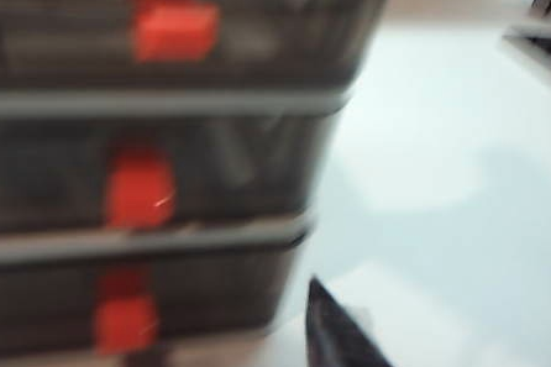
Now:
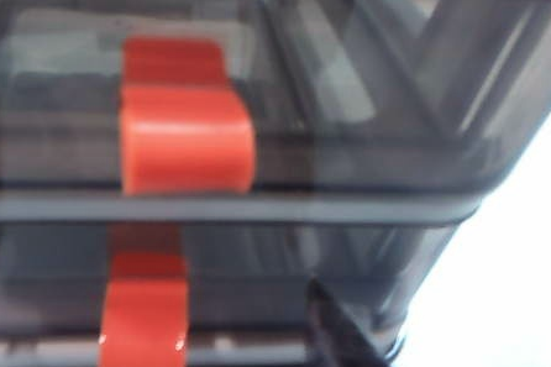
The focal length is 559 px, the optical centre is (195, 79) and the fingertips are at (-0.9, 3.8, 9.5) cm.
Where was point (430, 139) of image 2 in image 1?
[314, 57]
